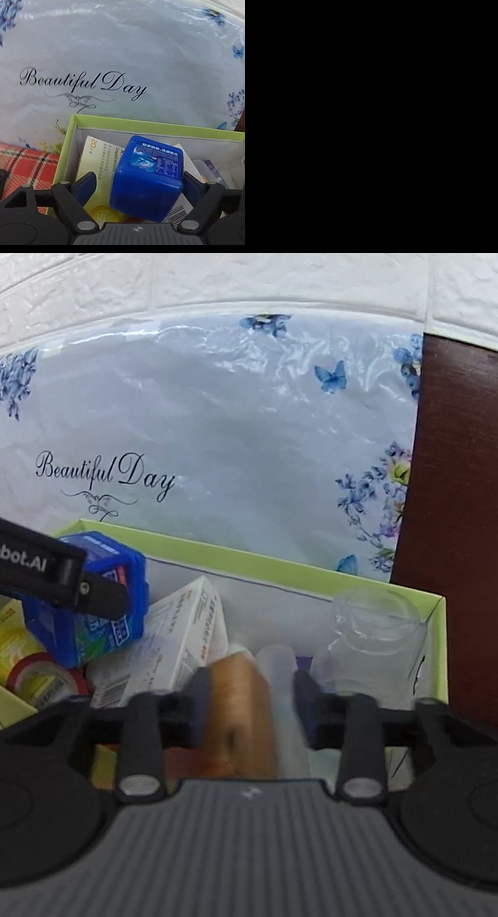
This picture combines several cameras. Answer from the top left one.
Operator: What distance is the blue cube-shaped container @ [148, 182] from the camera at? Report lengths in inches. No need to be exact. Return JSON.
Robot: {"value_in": 5}
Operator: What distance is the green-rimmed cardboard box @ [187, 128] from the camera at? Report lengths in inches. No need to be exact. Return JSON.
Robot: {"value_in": 9}
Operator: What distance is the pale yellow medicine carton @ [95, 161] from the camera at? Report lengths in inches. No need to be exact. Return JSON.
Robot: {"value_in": 7}
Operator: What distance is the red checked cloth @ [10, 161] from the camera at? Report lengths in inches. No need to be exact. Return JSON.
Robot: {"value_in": 9}
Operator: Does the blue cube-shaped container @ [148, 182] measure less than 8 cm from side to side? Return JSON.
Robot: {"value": true}
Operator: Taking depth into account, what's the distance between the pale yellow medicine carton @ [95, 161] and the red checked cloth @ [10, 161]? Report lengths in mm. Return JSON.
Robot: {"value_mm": 176}
